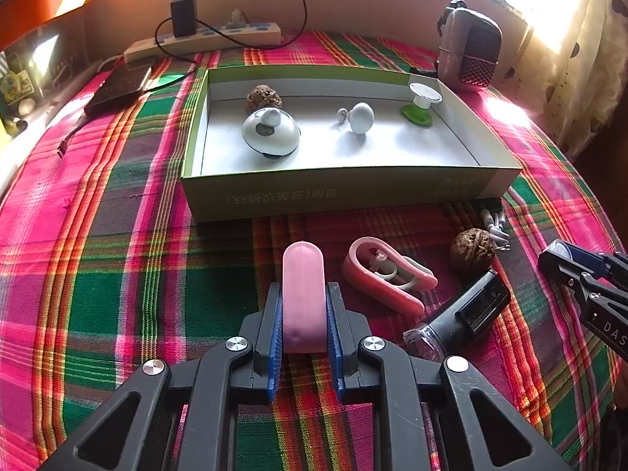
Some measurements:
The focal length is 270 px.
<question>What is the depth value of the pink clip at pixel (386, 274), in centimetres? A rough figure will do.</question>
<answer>13 centimetres</answer>
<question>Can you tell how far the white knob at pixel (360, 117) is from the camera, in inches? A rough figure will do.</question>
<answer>8 inches</answer>
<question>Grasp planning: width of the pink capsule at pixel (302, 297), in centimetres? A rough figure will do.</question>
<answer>2 centimetres</answer>
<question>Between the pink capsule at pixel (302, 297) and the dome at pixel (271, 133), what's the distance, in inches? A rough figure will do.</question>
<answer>5 inches</answer>
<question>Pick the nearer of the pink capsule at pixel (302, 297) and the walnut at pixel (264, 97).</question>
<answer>The pink capsule</answer>
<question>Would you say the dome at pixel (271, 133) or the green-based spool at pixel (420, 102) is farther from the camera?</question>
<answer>The green-based spool</answer>
